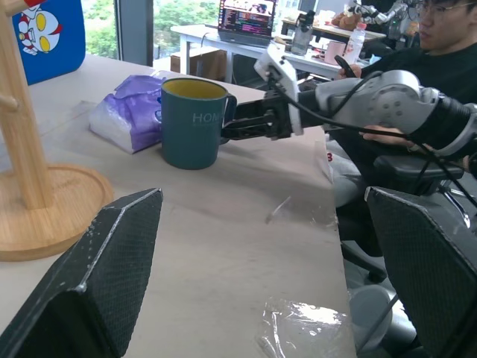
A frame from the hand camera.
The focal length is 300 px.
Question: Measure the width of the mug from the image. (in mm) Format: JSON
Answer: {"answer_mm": 68}

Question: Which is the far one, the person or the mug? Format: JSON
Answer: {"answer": "person"}

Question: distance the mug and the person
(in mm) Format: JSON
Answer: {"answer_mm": 906}

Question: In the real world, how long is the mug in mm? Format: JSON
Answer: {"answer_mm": 114}

